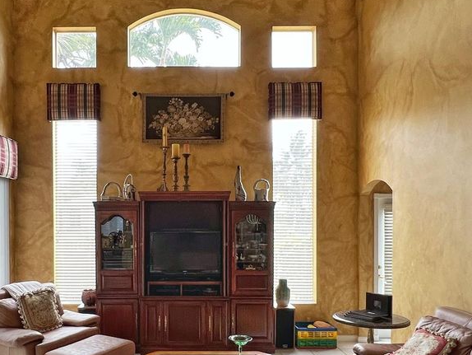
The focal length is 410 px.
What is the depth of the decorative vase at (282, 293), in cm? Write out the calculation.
Endpoints: (282, 278), (282, 308)
True size ~ 38.4 cm
Size in pixels = 308 - 278 = 30 px
Distance from the camera = focal length * true size / size in pixels = 410 * 38.4 / 30 = 524.8 cm
